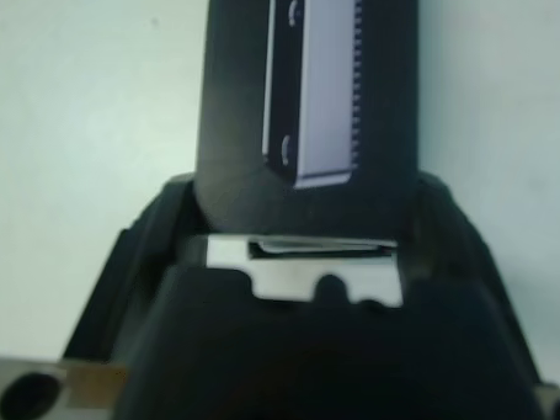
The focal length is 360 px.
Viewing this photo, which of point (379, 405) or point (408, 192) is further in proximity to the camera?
point (408, 192)

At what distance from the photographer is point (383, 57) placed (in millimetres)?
95

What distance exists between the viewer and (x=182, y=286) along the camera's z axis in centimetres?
5.6

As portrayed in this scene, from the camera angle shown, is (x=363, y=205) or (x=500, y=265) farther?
(x=500, y=265)

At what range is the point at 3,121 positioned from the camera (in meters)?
0.17

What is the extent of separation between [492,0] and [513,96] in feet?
0.13

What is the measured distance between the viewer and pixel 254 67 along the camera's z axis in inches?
3.89

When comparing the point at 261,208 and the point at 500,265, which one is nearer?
the point at 261,208

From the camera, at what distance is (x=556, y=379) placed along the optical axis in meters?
0.13

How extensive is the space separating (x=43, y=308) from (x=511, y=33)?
8.59 inches

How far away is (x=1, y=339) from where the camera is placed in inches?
6.37

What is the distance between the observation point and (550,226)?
0.13 m

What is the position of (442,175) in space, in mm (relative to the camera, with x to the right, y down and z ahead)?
(62, -13, 135)

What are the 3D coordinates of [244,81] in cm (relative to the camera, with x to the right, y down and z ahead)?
(-1.0, -3.5, 9.9)

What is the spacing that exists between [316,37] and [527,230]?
10.3 cm

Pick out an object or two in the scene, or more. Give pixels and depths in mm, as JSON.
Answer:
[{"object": "striped lid", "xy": [312, 47], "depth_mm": 97}]

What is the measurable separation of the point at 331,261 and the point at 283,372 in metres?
0.09

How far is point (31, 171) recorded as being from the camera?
0.532 feet
